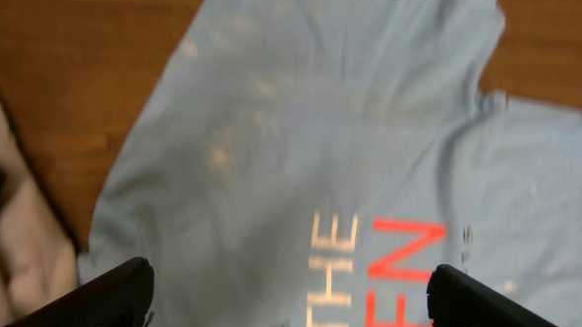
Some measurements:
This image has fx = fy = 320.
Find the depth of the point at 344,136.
22.7 cm.
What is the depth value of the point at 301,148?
22.4 cm.
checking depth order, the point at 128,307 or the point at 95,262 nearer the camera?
The point at 128,307.
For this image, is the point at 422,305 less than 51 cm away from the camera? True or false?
True.
